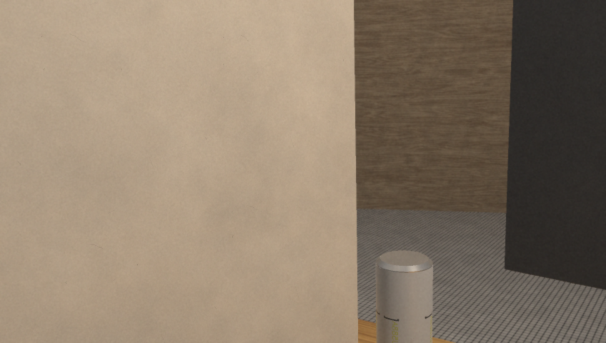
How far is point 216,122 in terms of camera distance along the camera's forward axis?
0.313m

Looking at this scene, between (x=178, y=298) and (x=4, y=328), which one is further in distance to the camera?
(x=178, y=298)

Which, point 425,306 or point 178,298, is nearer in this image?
point 178,298

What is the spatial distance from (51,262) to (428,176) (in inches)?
140.48

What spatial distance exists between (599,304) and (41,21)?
2.459 m

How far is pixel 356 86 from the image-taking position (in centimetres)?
372.0

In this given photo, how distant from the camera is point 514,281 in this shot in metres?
2.556

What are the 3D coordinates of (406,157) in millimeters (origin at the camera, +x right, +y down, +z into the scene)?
(638, -85, 3729)

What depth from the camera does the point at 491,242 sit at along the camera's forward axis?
308.7 centimetres

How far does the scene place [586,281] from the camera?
475mm

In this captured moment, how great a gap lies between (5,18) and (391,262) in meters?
0.403

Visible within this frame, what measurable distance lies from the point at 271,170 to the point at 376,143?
11.318 feet

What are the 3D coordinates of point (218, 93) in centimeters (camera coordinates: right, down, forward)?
(-4.3, -4.0, 31.2)

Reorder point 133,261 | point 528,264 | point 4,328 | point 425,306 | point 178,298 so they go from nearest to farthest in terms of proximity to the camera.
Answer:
1. point 4,328
2. point 133,261
3. point 178,298
4. point 528,264
5. point 425,306

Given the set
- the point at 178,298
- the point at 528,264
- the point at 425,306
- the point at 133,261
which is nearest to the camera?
the point at 133,261

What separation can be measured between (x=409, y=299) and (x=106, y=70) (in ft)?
1.217

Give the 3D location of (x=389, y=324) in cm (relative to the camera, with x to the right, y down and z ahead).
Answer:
(7.9, 14.1, 56.0)

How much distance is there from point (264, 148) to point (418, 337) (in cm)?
30.3

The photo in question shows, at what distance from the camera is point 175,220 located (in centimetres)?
30.2

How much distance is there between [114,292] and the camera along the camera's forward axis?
0.283 meters

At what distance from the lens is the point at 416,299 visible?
550mm

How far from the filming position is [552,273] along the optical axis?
0.491m

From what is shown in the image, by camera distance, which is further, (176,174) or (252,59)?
(252,59)
